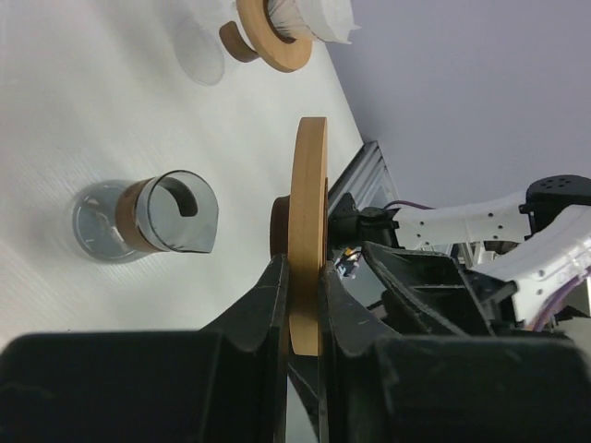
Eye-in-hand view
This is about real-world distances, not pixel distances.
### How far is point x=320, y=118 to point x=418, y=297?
approximately 12.0 cm

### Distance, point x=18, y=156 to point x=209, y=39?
approximately 30.3 cm

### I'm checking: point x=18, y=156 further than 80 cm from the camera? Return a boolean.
false

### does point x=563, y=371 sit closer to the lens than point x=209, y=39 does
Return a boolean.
true

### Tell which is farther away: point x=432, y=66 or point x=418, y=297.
point x=432, y=66

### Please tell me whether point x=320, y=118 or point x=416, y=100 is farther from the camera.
point x=416, y=100

